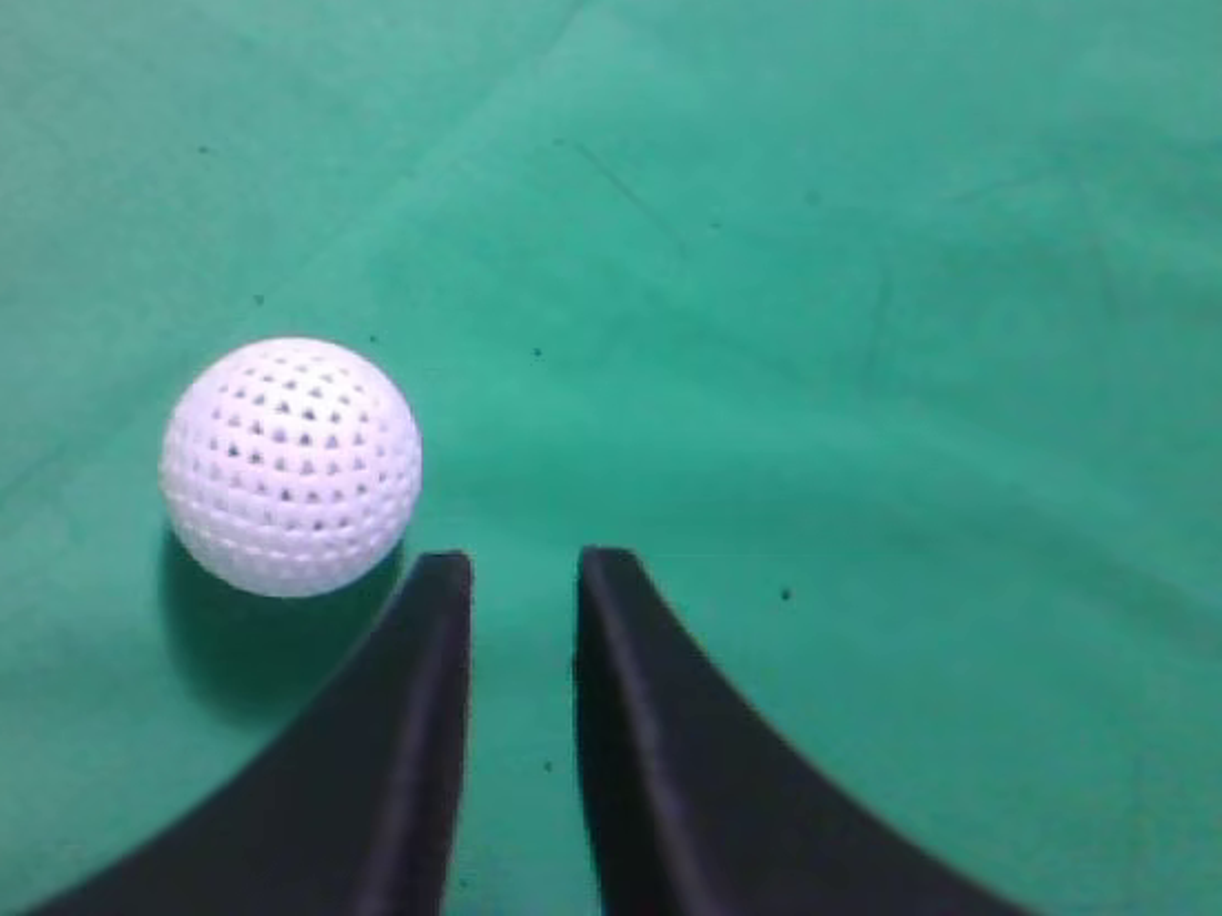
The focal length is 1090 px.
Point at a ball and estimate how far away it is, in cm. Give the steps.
Location: (293, 449)
Edge pixels: (160, 466), (420, 466)
Size in the image = 420 − 160 = 260 px
Physical size ≈ 3.8 cm
Depth = focal length × physical size / size in the image = 1090 × 3.8 / 260 = 15.9 cm
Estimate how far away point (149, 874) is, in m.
0.063
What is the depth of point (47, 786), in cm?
18.5
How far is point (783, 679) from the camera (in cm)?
20.1
